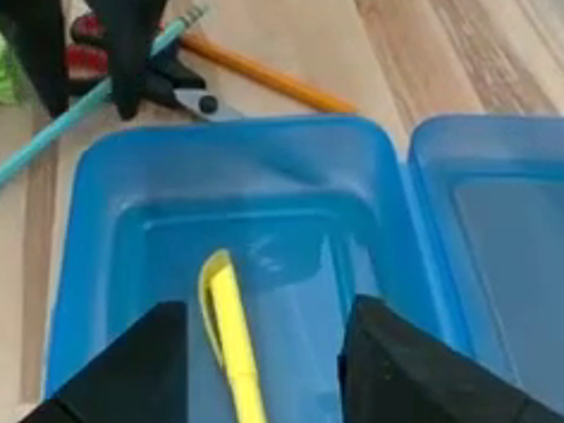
[request] Distance of the spot at column 534, row 146 from the lens in inches? Write numbers in words.
[reply] Fourteen inches.
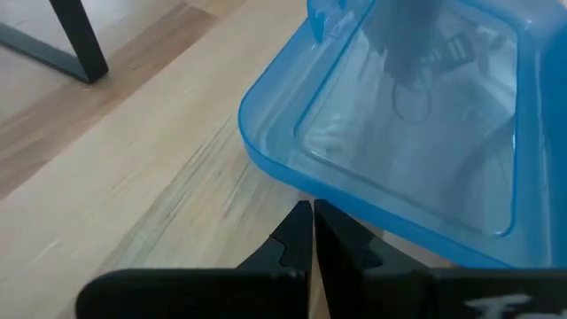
[request] Distance of the spot at column 285, row 40 from the lens in inches? Write numbers in words.
[reply] Eight inches.
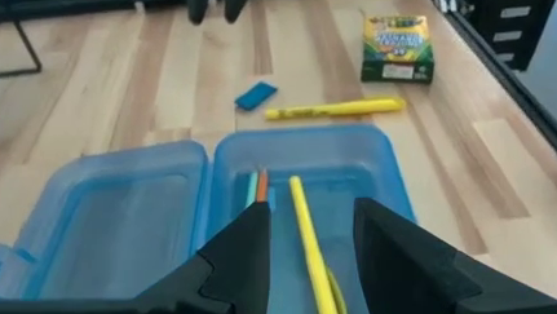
[request] Distance of the spot at column 326, row 160 from the lens in inches? Write numbers in words.
[reply] Fourteen inches.
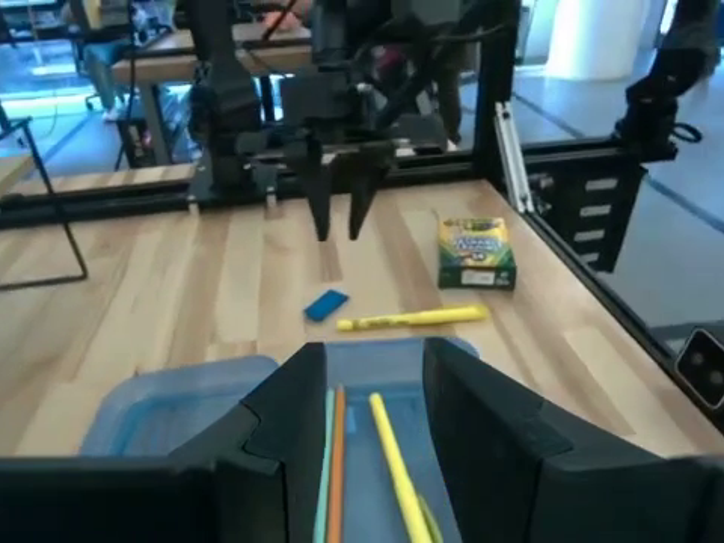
[request] Distance of the spot at column 314, row 233 from the lens in inches? Write numbers in words.
[reply] Twenty-four inches.
